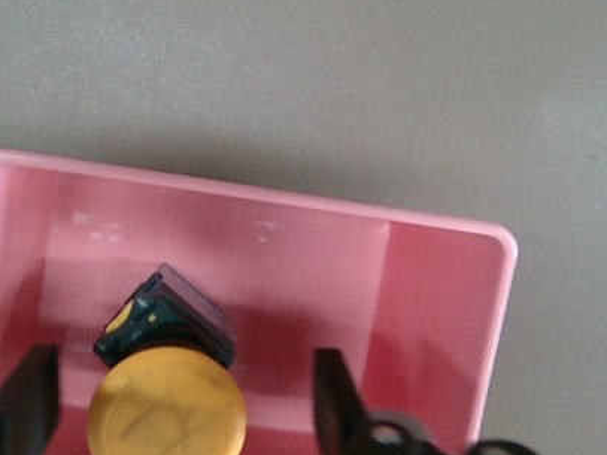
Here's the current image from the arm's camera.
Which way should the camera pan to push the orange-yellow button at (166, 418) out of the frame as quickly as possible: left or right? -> right
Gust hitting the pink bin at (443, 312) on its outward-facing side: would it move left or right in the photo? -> left
